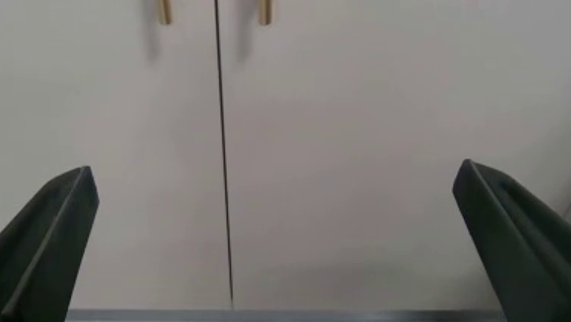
quick q: the surface at (x=5, y=147) under 0.2 meters from the cam? (Y/N)
Answer:
N
Can you measure the surface at (x=46, y=153) to the surface at (x=15, y=161)?
Answer:
approximately 0.037 meters
How far does the surface at (x=15, y=161) lie from the point of view of this shot?
Answer:
approximately 0.508 meters
Could you estimate how far the surface at (x=46, y=153) is from the camera?
Answer:
approximately 0.506 meters
distance the surface at (x=316, y=35) and the surface at (x=123, y=253)
Answer:
approximately 0.378 meters
Give me the range from the camera to the surface at (x=216, y=230).
Answer:
approximately 0.606 meters
If I'm looking through this camera, how far away is the surface at (x=136, y=74)?
Answer:
approximately 0.453 meters
Which is closer: the surface at (x=316, y=35), the surface at (x=123, y=253)?
Answer:
the surface at (x=316, y=35)
